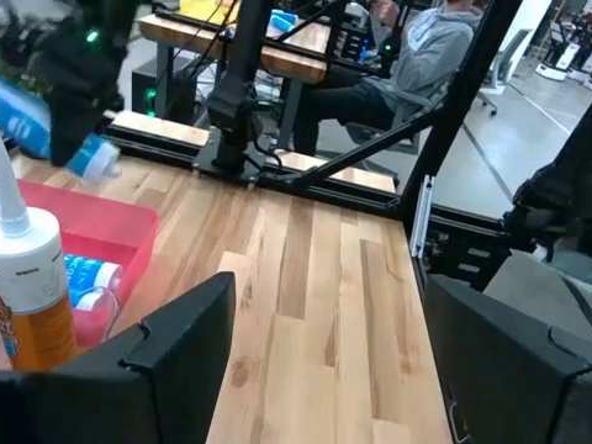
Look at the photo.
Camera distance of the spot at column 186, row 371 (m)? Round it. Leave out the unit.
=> 0.07
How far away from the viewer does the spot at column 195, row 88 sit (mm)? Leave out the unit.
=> 2361
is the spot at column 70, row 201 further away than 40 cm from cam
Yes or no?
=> yes
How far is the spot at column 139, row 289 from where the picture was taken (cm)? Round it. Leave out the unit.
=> 53
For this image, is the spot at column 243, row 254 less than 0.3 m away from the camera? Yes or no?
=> no
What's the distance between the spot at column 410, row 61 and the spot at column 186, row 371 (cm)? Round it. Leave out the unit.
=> 180
